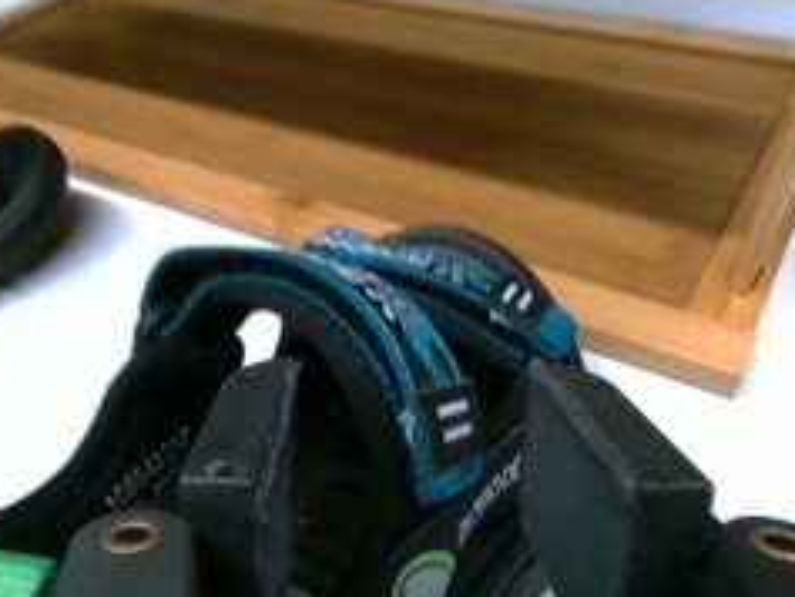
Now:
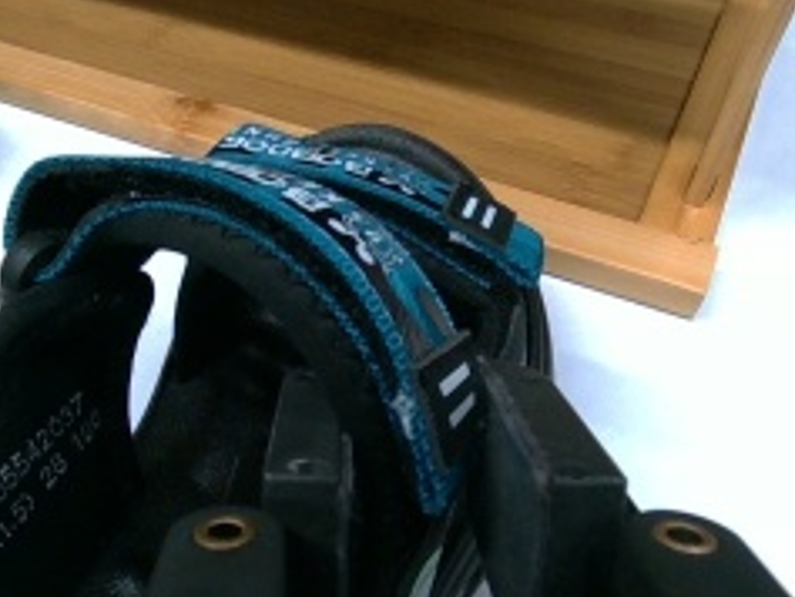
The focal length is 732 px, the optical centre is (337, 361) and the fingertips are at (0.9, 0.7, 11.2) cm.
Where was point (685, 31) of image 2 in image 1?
[743, 136]
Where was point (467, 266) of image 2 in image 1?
[504, 340]
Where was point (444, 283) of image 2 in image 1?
[484, 352]
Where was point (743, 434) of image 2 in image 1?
[774, 503]
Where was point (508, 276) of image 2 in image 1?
[538, 349]
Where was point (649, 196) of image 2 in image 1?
[696, 285]
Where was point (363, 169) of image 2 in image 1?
[423, 262]
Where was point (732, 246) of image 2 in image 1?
[774, 332]
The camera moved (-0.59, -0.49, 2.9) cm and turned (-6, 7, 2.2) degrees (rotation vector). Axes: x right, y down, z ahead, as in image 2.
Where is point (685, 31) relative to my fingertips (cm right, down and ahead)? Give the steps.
In image 1: (743, 136)
Lens distortion: small
Corrected for the turn = (743, 136) rotated by (6, -7, -2.2) degrees = (636, 51)
Disparity in x = 636 - 685 = -49 px
Pixels from centre = 636 - 337 = 299 px
Depth = (focal length * move right - pixels from centre * move ahead) / disparity = (732 * (-0.59) - 299 * 2.9) / (-49) = (-431.88 - 867.1) / (-49) = -1298.98 / (-49) = 26.5 cm
Right of the camera ≈ 12.7 cm
Down from the camera ≈ -12.1 cm
Offset = (right, down, depth) - fingertips = (12.7, -12.1, 26.5) - (0.9, 0.7, 11.2) = (11.8, -12.8, 15.3) cm
Would the fingertips close on that exact spot? no
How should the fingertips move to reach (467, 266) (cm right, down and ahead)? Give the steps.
In image 1: (504, 340)
Lens distortion: small
Corrected for the turn = (504, 340) rotated by (6, -7, -2.2) degrees = (411, 259)
Disparity in x = 411 - 467 = -56 px
Pixels from centre = 411 - 337 = 74 px
Depth = (focal length * move right - pixels from centre * move ahead) / disparity = (732 * (-0.59) - 74 * 2.9) / (-56) = (-431.88 - 214.6) / (-56) = -646.48 / (-56) = 11.5 cm
Right of the camera = (x - centre x) * depth / focal length = (467 - 337) * 11.5 / 732 = 2.0 cm
Down from the camera = (y - centre y) * depth / focal length = (266 - 361) * 11.5 / 732 = -1.5 cm
Offset = (right, down, depth) - fingertips = (2.0, -1.5, 11.5) - (0.9, 0.7, 11.2) = (1.1, -2.2, 0.3) cm
Would the fingertips close on that exact spot? no
